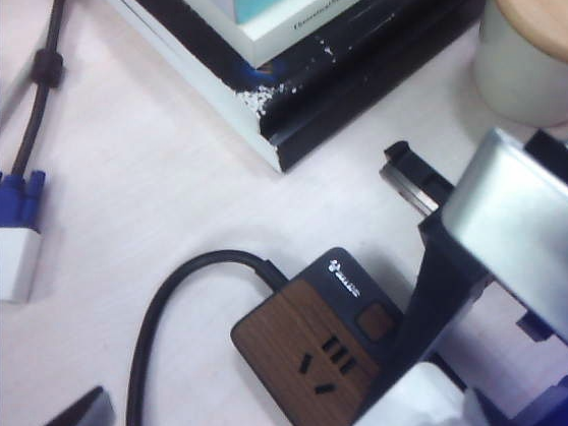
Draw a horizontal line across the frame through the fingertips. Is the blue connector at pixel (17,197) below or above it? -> In the frame, the blue connector at pixel (17,197) is above the fingertips.
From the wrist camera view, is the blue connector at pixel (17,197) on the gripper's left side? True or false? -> true
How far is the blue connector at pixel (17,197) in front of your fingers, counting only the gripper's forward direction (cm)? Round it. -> Something like 16 centimetres.
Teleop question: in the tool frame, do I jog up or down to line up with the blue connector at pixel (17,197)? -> Shift down.
